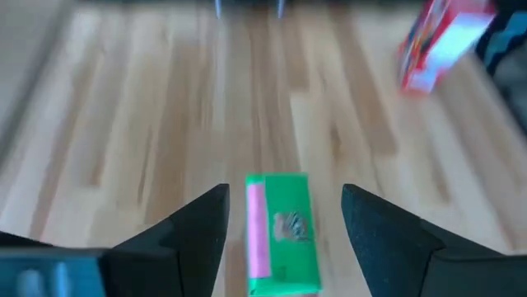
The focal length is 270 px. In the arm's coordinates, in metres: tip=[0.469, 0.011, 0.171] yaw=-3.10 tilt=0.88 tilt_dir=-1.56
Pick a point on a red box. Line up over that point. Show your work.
Red box: pixel (453, 21)
Going straight down, the gripper lands at: (278, 232)
Offset right in the picture ≈ 0.201 m
Offset up in the picture ≈ 0.233 m
Picture right, in the arm's axes = (cos(yaw), sin(yaw)) = (cos(-3.10), sin(-3.10)) = (-0.999, -0.042)
Picture up, in the arm's axes = (-sin(yaw), cos(yaw)) = (0.042, -0.999)
Move = offset right × picture right + offset up × picture up = 0.201 × (-0.999, -0.042) + 0.233 × (0.042, -0.999) = (-0.191, -0.241) m
Target = tip + move = (0.469, 0.011) + (-0.191, -0.241) = (0.278, -0.230) m
Length of the move = √((-0.191)² + (-0.241)²) = 0.308 m
Lined up before moving (within 0.02 m)? 0.308 ≥ 0.02, so no
